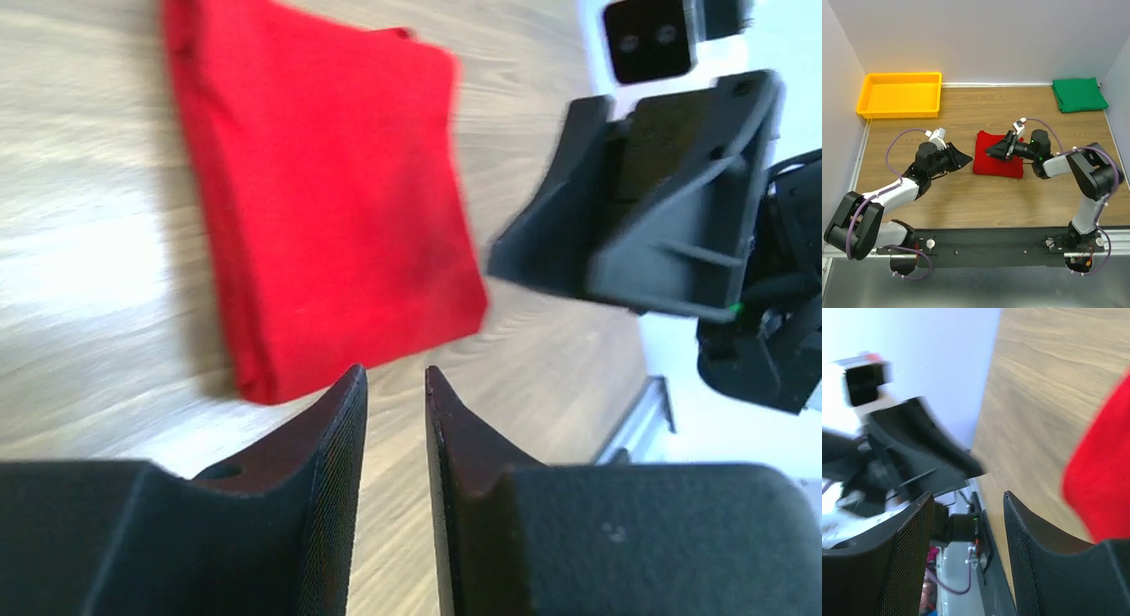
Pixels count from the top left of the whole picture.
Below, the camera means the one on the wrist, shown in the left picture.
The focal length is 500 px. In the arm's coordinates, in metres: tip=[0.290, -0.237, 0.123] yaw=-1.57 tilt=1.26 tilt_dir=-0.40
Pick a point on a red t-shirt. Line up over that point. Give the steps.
Red t-shirt: at (335, 193)
Going straight down, the gripper lands at: (208, 389)
Gap right in the picture ≈ 0.060 m
Gap up in the picture ≈ 0.110 m
Picture right, in the arm's axes = (cos(yaw), sin(yaw)) = (cos(-1.57), sin(-1.57)) = (0.001, -1.000)
Picture up, in the arm's axes = (-sin(yaw), cos(yaw)) = (1.000, 0.001)
Move = gap right · picture right + gap up · picture up = 0.060 · (0.001, -1.000) + 0.110 · (1.000, 0.001) = (0.110, -0.060) m
Target = tip + move = (0.290, -0.237) + (0.110, -0.060) = (0.400, -0.297) m
Distance to move = √(0.110² + (-0.060)²) = 0.125 m
Lined up already (within 0.02 m)? 0.125 ≥ 0.02, so no
